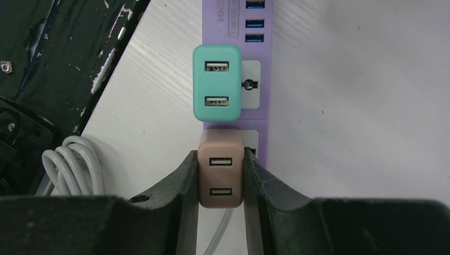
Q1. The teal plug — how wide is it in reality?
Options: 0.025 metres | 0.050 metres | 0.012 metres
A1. 0.025 metres

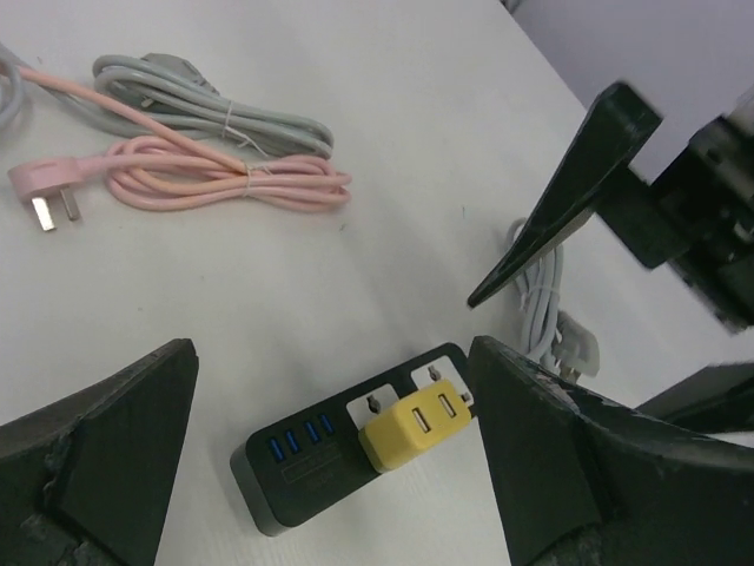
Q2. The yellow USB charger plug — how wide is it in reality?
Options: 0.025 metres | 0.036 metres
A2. 0.025 metres

